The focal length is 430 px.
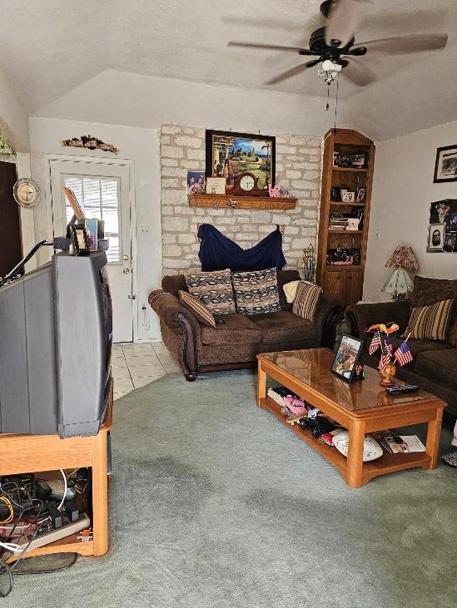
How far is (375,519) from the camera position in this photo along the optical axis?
1957 mm

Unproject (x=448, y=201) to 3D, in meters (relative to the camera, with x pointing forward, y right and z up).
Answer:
(4.18, 2.13, 0.99)

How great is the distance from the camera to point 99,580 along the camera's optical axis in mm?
1583

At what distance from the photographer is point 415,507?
204 centimetres

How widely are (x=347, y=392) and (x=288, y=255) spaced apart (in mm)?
3106

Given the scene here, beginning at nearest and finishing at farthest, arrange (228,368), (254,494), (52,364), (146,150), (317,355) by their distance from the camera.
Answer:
(52,364), (254,494), (317,355), (228,368), (146,150)

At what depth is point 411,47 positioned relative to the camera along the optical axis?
2755 mm

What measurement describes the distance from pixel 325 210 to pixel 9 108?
3498mm

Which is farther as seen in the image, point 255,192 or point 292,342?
point 255,192

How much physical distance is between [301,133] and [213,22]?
2365 mm

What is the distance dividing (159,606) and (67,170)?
13.4 feet

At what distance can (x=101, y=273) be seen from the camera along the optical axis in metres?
1.56

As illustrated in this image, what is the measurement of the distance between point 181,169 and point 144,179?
415 millimetres

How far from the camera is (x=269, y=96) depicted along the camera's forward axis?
4517 millimetres

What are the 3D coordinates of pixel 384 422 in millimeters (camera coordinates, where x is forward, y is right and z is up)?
(2207, 794, -603)

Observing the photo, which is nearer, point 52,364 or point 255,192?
point 52,364

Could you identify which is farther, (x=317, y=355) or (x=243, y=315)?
(x=243, y=315)

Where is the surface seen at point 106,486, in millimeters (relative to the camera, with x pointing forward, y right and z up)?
(1639, -463, -690)

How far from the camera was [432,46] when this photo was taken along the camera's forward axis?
2.69 m

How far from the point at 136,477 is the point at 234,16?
2925 mm

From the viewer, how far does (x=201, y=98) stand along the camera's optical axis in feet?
14.3

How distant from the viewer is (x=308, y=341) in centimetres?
413

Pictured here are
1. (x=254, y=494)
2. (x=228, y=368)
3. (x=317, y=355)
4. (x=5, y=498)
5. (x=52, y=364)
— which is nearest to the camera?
(x=52, y=364)
